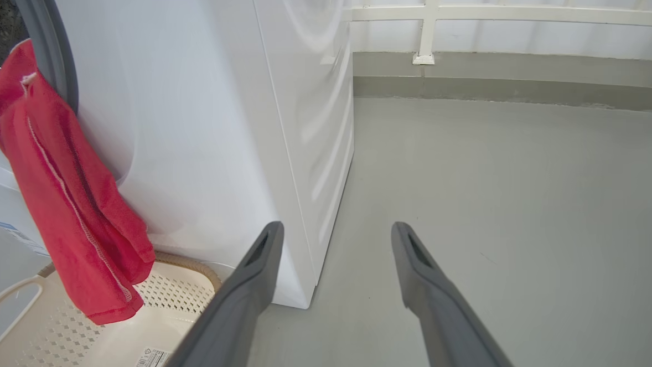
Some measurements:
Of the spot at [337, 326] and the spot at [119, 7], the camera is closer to the spot at [119, 7].
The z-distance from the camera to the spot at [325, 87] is 39.3 centimeters.
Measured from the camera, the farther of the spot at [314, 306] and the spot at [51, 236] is the spot at [314, 306].
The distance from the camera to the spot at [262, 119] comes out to 22.1 centimeters.
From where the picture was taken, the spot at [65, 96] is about 24.5 centimeters away.
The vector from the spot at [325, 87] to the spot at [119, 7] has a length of 26.0 centimeters.
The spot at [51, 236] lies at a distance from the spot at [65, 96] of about 15.6 centimeters.
